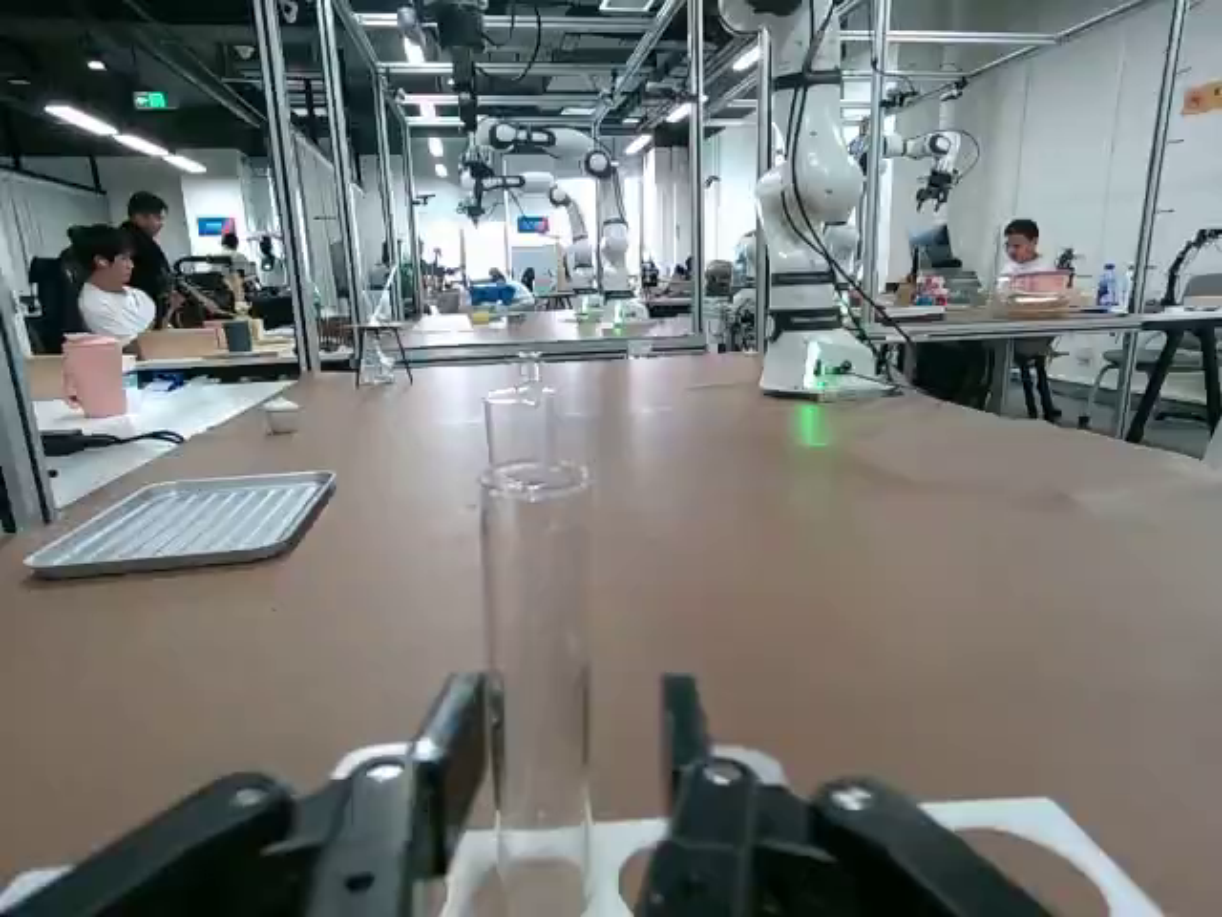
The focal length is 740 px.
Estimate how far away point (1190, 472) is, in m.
0.747
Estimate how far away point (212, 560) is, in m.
0.584
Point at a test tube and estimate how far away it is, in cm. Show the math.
Position in the image: (537, 501)
Edges: (489, 688), (587, 688)
Span in the image = 587 − 489 = 98 px
Real span ≈ 1.8 cm
Distance from the camera = focal length × real span ÷ span in the image = 740 × 1.8 ÷ 98 = 13.6 cm
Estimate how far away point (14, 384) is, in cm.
65.2
